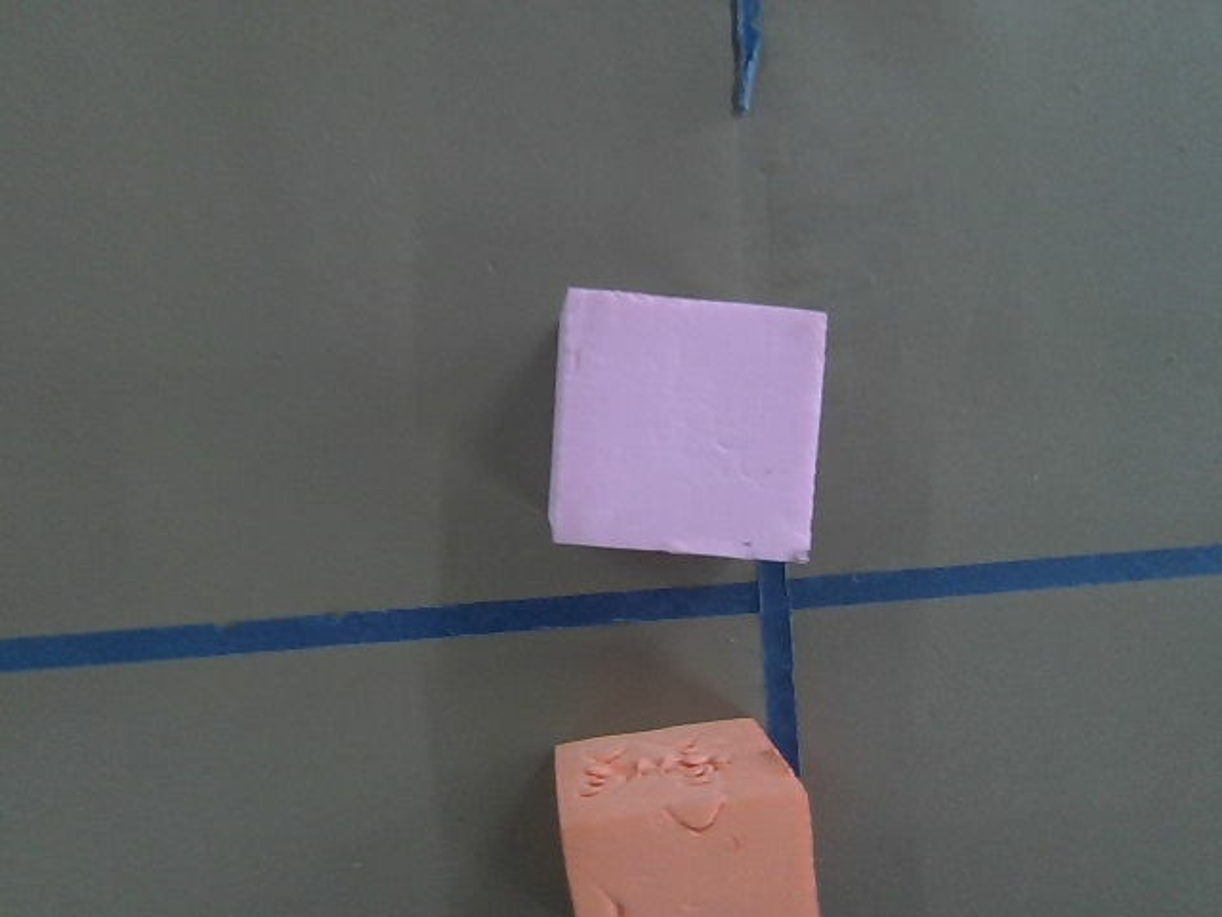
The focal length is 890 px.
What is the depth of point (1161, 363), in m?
0.29
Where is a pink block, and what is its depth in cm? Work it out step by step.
Pixel: (684, 447)
Endpoints: (555, 416), (816, 435)
Span in pixels = sqrt((816 - 555)^2 + (435 - 416)^2) = 262 px
Actual span ≈ 6.4 cm
Distance = focal length * actual span / span in pixels = 890 * 6.4 / 262 = 21.7 cm
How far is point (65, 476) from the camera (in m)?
0.26
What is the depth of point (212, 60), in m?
0.26
